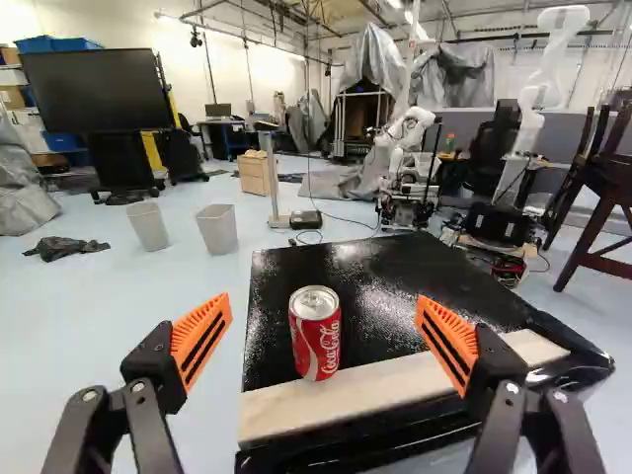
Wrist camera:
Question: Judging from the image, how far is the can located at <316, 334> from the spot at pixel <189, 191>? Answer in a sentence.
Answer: In the real scene, the can located at <316, 334> and the spot at pixel <189, 191> are separated by 4.47 m, point to point.

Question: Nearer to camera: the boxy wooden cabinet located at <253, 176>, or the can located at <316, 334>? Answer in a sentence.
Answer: Depth-wise, of the boxy wooden cabinet located at <253, 176> and the can located at <316, 334>, the nearer is the can.

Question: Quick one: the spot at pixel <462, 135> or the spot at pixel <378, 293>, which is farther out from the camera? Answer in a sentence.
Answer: As for the spot at pixel <378, 293> and the spot at pixel <462, 135>, the farther away is the spot at pixel <462, 135>.

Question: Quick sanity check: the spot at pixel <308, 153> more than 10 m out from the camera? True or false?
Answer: False

